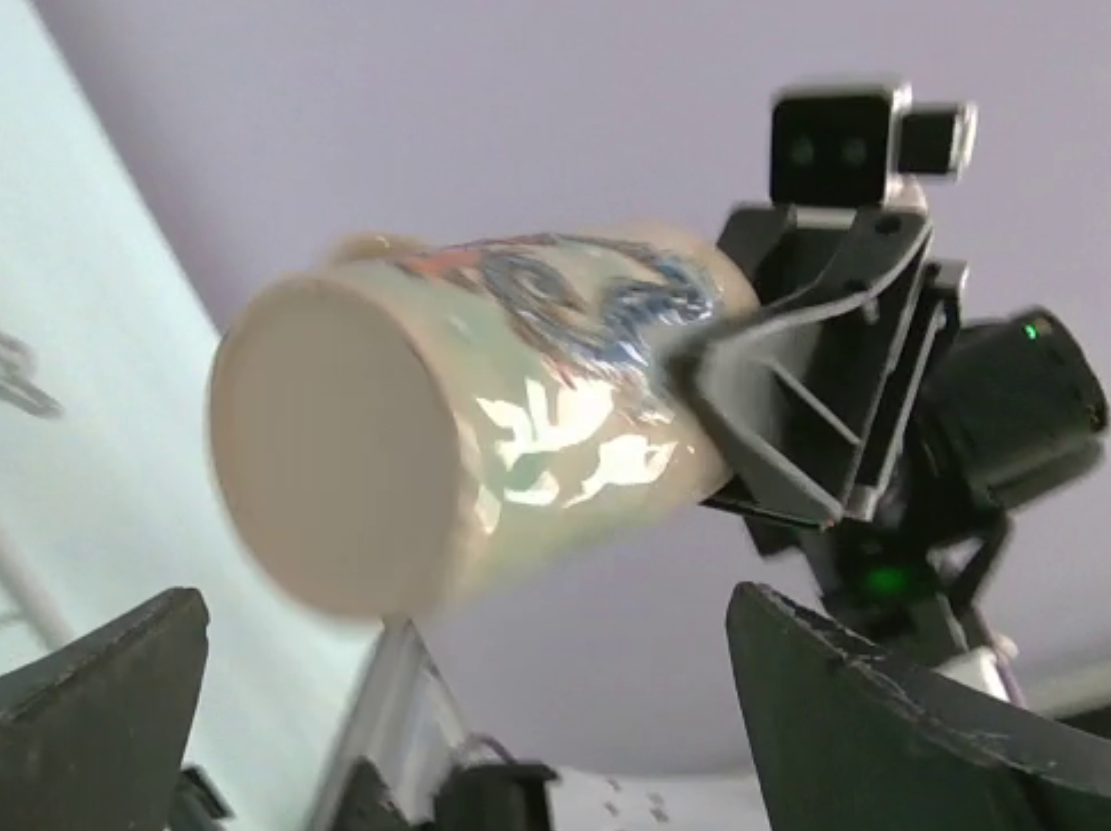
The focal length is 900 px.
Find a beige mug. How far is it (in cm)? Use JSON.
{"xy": [438, 420], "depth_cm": 16.4}
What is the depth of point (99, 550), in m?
0.49
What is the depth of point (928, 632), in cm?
37.0
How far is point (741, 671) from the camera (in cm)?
14.2
